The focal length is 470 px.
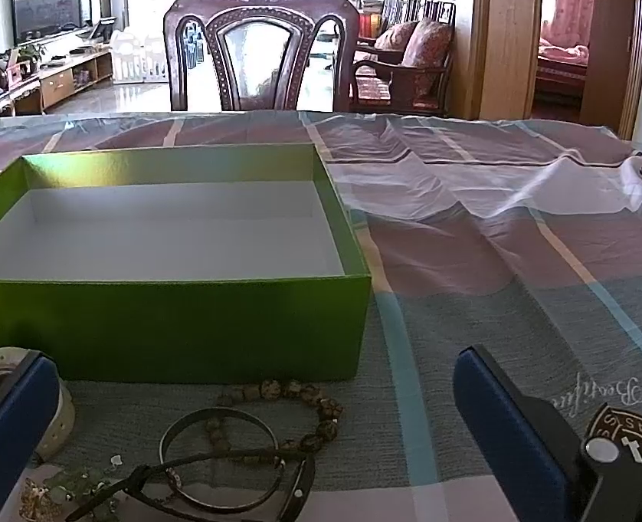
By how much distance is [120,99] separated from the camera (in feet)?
12.34

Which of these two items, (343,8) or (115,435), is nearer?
(115,435)

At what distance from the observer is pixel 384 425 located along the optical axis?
0.24m

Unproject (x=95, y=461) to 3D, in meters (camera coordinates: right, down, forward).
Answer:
(-0.110, 0.104, 0.204)

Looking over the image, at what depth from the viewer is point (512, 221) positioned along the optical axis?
17.37 inches

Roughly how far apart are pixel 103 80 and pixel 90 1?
1.12m

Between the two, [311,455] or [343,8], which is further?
[343,8]

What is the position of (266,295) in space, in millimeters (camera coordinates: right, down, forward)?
(-26, 17, 228)

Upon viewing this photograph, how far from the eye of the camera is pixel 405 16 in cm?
328.2

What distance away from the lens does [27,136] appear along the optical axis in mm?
623

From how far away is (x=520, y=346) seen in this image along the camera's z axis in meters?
0.30

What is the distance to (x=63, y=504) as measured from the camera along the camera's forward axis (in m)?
0.17

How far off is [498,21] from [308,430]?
2.20 metres

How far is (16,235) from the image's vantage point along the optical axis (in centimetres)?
35.1

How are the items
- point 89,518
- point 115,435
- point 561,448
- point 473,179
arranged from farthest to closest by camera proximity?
point 473,179 → point 115,435 → point 89,518 → point 561,448

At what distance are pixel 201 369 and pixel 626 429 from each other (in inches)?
10.02

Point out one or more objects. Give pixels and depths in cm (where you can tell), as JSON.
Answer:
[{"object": "small gold trinket", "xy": [44, 502], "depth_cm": 16.8}, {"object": "brown bead bracelet", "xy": [312, 410]}, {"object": "empty green box", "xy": [143, 326], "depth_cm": 23.1}, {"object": "wooden chair", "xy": [258, 50], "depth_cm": 97.0}, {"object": "dark bangle", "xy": [220, 456]}]

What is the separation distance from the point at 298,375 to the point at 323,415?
0.03m
